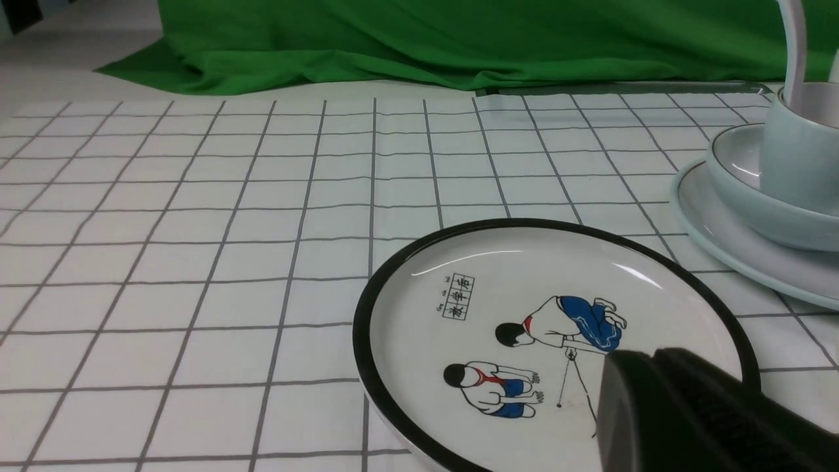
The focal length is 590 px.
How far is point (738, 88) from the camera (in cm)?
60.2
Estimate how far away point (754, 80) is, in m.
0.62
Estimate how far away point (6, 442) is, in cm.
25.9
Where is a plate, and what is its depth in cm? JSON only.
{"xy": [499, 307], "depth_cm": 32.4}
